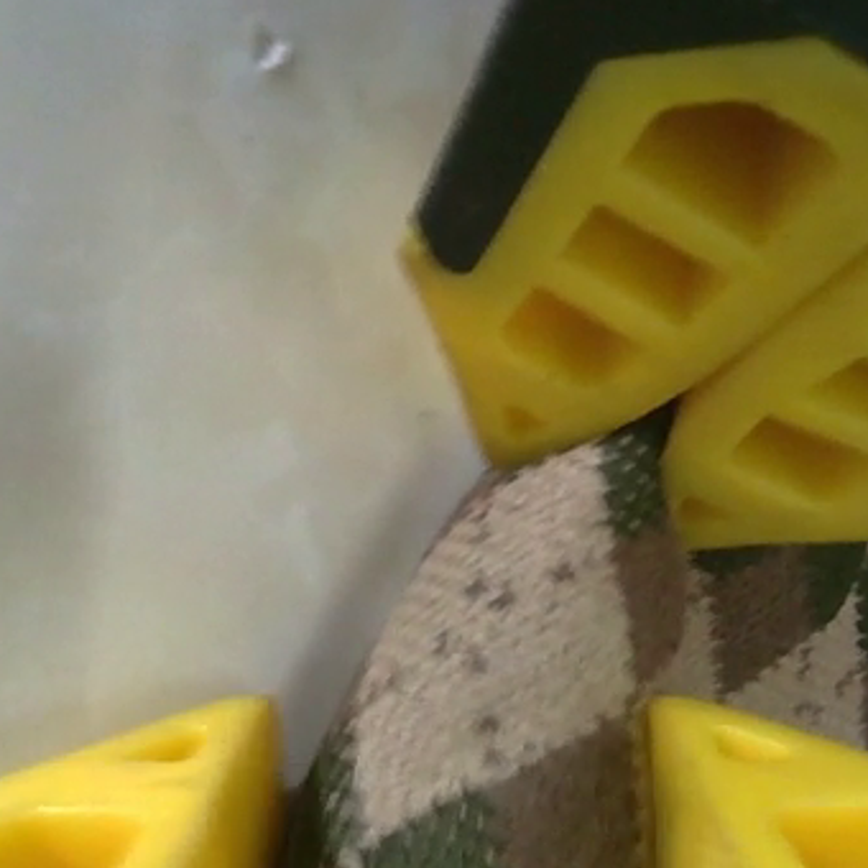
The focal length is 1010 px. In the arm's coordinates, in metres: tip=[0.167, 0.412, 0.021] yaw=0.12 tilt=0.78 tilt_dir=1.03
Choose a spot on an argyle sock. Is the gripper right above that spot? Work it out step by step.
Argyle sock: at (606, 690)
Going straight down, the gripper lands at: (459, 747)
Gap right in the image ≈ 0.009 m
Gap up in the image ≈ 0.006 m
Image right, in the arm's axes = (cos(yaw), sin(yaw)) = (cos(0.12), sin(0.12)) = (0.993, 0.120)
Image up, in the arm's axes = (-sin(yaw), cos(yaw)) = (-0.120, 0.993)
Move = gap right · image right + gap up · image up = 0.009 · (0.993, 0.120) + 0.006 · (-0.120, 0.993) = (0.008, 0.007) m
New position = tip + move = (0.167, 0.412) + (0.008, 0.007) = (0.175, 0.419) m
Length of the move = √(0.008² + 0.007²) = 0.011 m
Lined up (within 0.02 m)? 0.011 < 0.02, so yes
